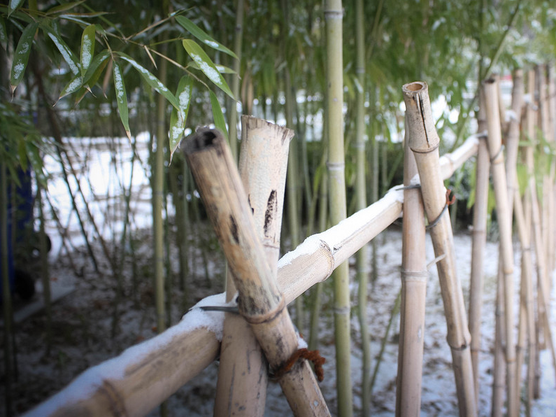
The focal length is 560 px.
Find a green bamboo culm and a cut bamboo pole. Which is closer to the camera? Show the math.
Green bamboo culm: at (5, 285), depth ~ 151.9 cm
Cut bamboo pole: at (478, 240), depth ~ 113.9 cm
Comparison: 113.9 < 151.9
Closer: cut bamboo pole
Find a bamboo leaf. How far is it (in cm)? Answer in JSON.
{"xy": [180, 112], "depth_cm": 59.9}
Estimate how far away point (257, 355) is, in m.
0.53
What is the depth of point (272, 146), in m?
0.51
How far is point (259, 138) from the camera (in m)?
0.51
